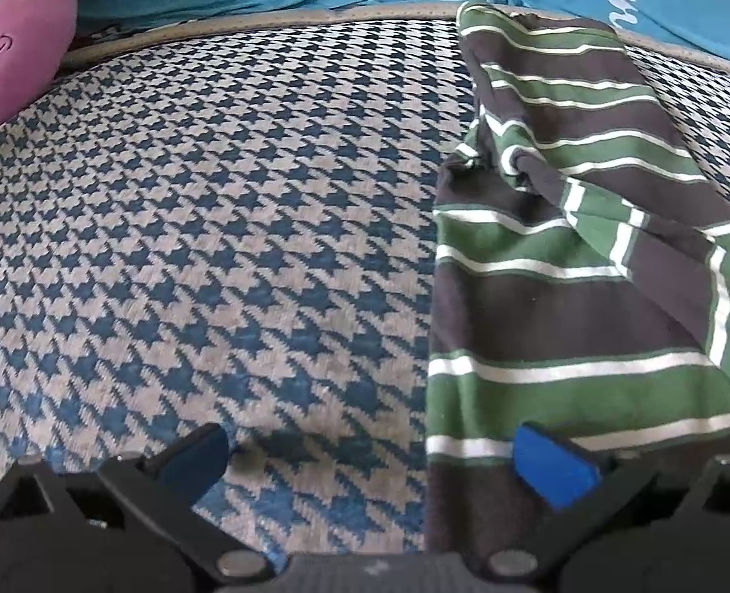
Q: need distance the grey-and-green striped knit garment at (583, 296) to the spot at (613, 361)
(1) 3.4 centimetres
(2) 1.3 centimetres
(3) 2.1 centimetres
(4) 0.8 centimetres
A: 1
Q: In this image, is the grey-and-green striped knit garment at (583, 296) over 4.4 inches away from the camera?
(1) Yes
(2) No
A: 1
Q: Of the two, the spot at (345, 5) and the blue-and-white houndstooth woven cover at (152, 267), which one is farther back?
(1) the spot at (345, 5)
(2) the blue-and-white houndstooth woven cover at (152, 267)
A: 1
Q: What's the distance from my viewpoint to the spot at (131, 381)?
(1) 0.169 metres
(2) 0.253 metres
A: 1
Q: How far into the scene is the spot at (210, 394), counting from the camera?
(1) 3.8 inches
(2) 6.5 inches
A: 2
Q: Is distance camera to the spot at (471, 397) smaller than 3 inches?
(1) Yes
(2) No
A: 2
